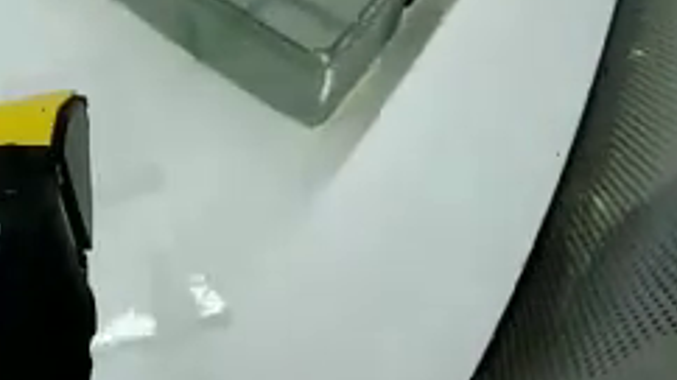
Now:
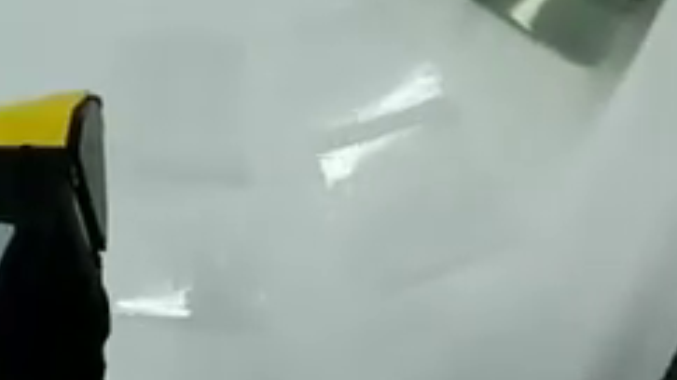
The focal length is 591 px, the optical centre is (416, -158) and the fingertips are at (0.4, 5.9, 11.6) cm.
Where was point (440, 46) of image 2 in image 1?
[152, 108]
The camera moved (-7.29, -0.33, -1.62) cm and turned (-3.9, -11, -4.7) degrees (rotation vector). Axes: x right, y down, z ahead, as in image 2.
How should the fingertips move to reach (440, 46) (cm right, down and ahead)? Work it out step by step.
Same point in image 1: (152, 108)
Lens distortion: too large to triangulate
Estimated depth ≈ 22.0 cm
Right of the camera ≈ 1.0 cm
Down from the camera ≈ 7.9 cm
From the fingertips = (right, down, depth) - fingertips = (1.0, 7.9, 22.0) - (0.4, 5.9, 11.6) = (0.6, 2.0, 10.4) cm
Between the fingers? no
